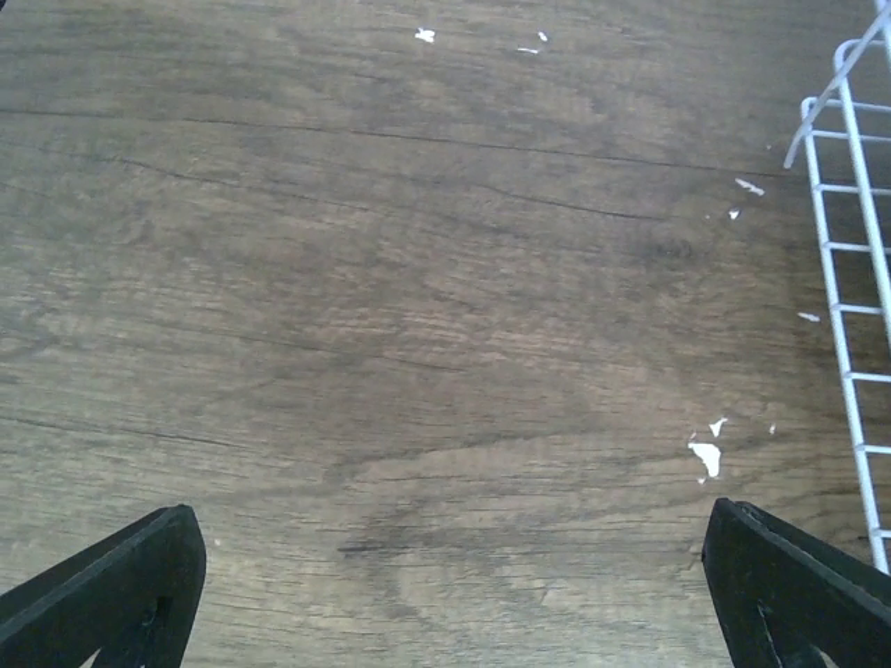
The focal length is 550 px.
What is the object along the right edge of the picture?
A white wire rack
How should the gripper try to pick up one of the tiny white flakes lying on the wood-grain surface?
Bring the fingertips right down to the surface and pinch the flake gently, since it is thin and lies flat.
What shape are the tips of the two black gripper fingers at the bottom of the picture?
Rounded
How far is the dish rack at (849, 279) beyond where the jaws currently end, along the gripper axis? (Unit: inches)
~6.8 inches
